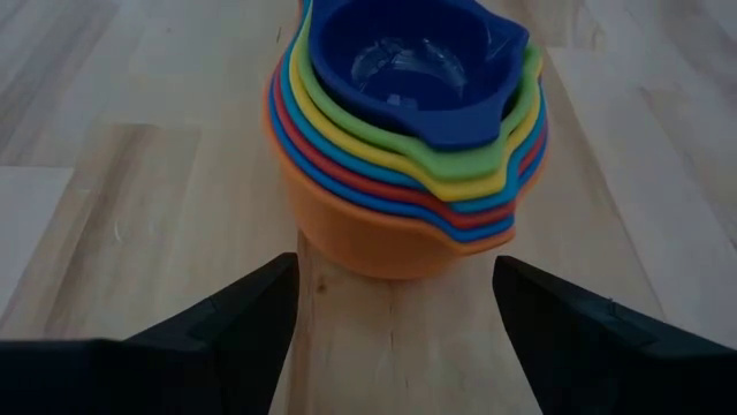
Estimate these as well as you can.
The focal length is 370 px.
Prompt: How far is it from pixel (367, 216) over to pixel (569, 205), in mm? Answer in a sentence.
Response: Going straight from pixel (367, 216) to pixel (569, 205) covers 114 millimetres.

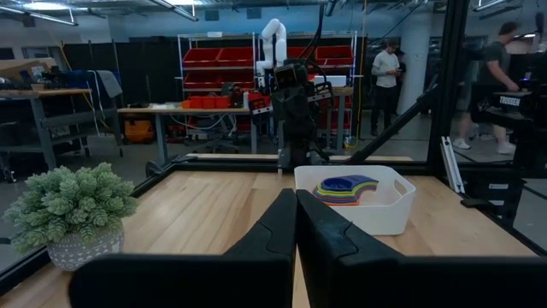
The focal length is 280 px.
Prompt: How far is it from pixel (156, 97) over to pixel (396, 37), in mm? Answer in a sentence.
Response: Going straight from pixel (156, 97) to pixel (396, 37) covers 3571 millimetres.

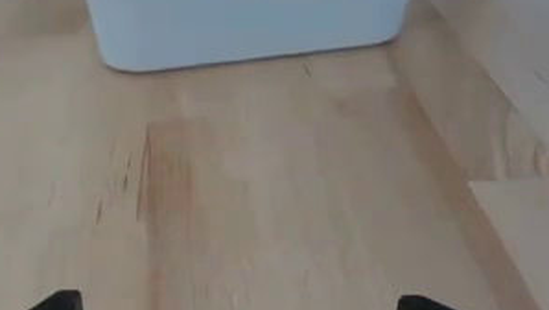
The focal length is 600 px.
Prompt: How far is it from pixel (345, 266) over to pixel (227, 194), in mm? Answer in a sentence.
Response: Going straight from pixel (345, 266) to pixel (227, 194) covers 59 millimetres.

